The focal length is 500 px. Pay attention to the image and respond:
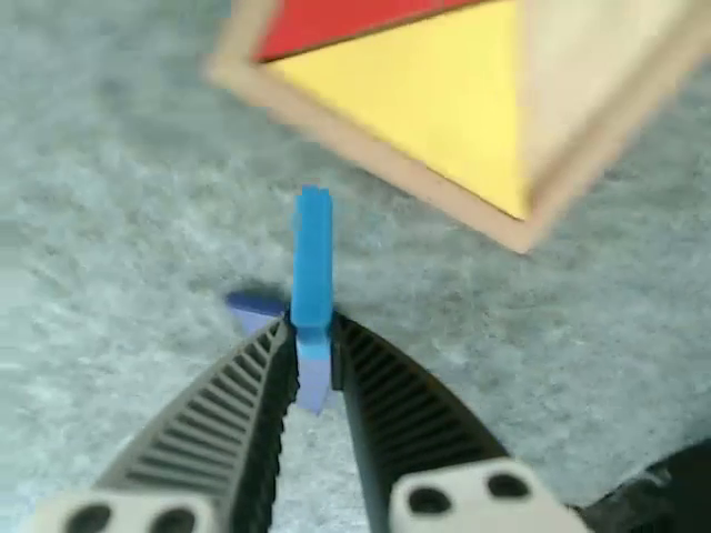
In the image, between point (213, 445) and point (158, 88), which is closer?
point (213, 445)

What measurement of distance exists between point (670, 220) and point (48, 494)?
0.978 ft

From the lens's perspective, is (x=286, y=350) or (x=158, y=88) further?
(x=158, y=88)

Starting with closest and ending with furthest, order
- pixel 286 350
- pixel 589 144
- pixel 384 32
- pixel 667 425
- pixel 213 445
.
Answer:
pixel 213 445
pixel 286 350
pixel 384 32
pixel 589 144
pixel 667 425

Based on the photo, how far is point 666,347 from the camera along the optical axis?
0.213 m

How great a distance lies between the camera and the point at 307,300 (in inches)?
4.67

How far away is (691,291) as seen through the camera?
19.9cm

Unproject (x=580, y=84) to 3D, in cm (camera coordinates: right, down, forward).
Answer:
(7.0, -5.7, 15.5)

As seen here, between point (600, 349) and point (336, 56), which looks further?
point (600, 349)

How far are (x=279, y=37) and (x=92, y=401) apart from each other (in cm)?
16.9

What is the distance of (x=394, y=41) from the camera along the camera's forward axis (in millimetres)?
142

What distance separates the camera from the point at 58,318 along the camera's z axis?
0.194m

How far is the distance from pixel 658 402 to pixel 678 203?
0.327 ft

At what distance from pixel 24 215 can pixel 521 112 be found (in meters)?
0.169

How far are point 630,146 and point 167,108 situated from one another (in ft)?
0.495

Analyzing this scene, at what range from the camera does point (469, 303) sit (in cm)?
19.8

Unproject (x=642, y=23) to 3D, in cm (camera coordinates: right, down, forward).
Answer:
(8.5, -7.2, 14.7)

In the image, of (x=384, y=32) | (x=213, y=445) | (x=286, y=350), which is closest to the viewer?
(x=213, y=445)

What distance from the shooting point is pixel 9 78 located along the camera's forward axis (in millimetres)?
150

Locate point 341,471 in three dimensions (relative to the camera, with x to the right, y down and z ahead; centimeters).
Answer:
(-0.6, 9.8, 24.3)

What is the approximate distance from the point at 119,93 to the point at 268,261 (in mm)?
72

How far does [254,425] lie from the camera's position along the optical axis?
0.089 metres

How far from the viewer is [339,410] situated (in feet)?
0.733
